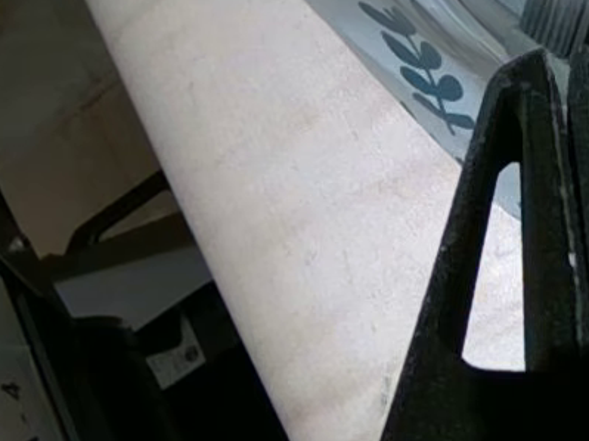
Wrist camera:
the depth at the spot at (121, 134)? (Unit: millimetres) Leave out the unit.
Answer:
1269
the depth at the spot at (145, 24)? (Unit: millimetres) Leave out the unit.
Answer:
318
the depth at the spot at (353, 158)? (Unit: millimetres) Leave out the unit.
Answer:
274
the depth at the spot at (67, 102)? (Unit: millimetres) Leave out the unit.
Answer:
1338
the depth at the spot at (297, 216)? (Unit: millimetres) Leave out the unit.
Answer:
280
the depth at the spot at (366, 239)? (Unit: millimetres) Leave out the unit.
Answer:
268
